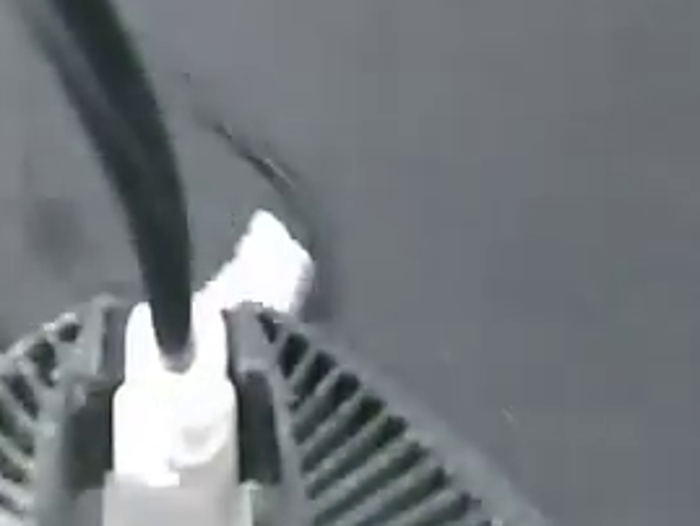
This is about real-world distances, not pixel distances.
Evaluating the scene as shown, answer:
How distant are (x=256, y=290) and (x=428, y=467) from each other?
0.20 meters

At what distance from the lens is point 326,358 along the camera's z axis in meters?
0.12

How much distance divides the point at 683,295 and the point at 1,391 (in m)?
0.20

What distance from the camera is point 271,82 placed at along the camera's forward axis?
343mm

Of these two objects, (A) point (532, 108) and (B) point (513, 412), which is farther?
(A) point (532, 108)

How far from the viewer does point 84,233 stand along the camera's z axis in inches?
13.08

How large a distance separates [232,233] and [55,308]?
0.05 metres

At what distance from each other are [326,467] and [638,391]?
0.18 metres

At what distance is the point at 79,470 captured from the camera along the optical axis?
11.1cm

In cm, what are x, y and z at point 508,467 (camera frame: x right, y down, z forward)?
(3.5, 4.5, 27.3)

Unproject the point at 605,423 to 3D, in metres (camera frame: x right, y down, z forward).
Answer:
(0.057, 0.035, 0.273)

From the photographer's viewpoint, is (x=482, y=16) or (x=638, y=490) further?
(x=482, y=16)

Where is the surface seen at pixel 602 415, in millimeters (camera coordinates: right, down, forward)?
(56, 34, 274)

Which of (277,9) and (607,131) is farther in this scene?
(277,9)

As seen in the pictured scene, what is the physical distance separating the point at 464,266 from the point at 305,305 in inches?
1.64

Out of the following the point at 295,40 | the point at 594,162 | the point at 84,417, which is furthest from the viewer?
the point at 295,40

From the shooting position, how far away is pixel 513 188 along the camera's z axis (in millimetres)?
307

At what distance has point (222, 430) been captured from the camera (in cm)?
11.9

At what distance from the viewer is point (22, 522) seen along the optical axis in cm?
9.6

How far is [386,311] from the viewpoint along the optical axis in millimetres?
299

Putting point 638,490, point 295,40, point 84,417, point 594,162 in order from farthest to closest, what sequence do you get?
point 295,40 > point 594,162 > point 638,490 > point 84,417

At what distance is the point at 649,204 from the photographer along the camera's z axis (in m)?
0.30

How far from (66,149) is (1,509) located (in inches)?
10.38
